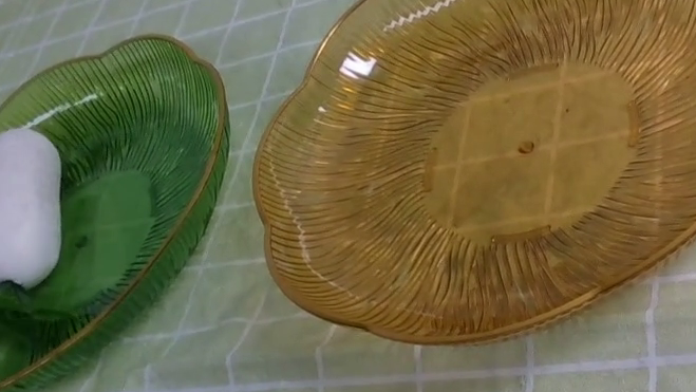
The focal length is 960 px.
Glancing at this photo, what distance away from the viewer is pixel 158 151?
58.3 centimetres

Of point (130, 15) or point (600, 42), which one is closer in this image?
point (600, 42)

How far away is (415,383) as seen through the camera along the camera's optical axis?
0.388 m

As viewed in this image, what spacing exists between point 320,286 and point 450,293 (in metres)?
0.056

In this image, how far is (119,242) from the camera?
0.556 meters

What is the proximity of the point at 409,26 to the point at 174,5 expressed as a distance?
0.260 meters

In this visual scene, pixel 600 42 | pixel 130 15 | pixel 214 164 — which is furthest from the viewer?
pixel 130 15

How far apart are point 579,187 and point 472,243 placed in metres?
0.052

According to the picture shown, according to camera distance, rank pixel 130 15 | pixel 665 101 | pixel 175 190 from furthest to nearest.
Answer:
pixel 130 15
pixel 175 190
pixel 665 101

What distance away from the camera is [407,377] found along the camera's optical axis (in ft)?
1.284

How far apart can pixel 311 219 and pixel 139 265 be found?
0.125 m

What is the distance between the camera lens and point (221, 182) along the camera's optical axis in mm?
519

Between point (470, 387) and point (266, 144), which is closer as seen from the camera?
point (470, 387)

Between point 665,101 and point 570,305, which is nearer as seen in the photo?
point 570,305

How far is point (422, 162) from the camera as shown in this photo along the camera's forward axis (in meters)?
0.466

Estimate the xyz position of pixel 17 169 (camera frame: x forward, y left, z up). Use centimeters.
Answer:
(56.9, 18.8, 1.4)

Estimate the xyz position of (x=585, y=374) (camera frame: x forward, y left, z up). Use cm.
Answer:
(35.1, -8.9, -6.7)

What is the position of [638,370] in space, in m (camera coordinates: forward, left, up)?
(0.341, -0.106, -0.064)

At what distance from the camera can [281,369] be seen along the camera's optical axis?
0.429 m

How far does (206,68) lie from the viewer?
549 millimetres

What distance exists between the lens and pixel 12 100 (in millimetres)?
638

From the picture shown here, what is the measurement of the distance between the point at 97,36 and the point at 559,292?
0.472 meters

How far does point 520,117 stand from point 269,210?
12.5cm
